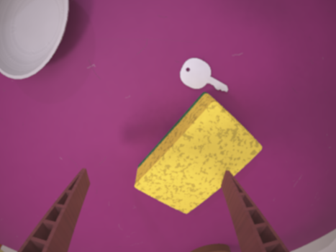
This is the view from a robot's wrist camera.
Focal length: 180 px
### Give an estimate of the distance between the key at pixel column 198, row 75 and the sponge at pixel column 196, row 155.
7.1 centimetres.

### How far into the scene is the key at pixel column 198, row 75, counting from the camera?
15.5 centimetres.

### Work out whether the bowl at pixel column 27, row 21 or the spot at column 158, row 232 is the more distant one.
The spot at column 158, row 232.

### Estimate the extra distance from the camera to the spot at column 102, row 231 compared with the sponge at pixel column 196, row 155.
10.3 centimetres.

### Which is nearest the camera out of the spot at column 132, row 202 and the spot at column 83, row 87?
The spot at column 83, row 87.

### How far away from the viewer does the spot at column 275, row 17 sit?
13.4 centimetres.

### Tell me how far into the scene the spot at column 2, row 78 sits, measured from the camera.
14.4 centimetres.

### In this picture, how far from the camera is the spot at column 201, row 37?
14.4 centimetres.

